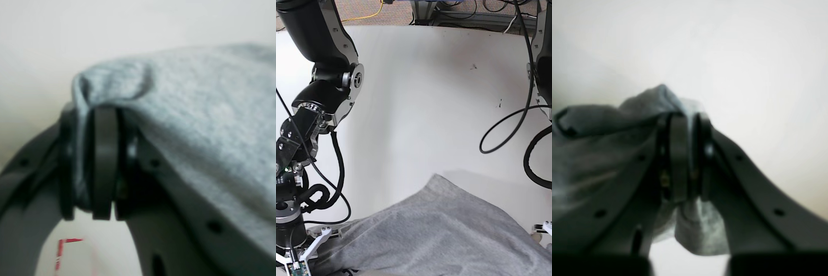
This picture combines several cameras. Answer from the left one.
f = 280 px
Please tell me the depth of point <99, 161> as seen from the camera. 89 mm
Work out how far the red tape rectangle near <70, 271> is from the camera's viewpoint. 507 mm
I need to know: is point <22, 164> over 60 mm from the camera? yes
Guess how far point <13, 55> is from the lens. 513 mm
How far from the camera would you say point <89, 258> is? 516 mm
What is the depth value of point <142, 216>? 89 mm
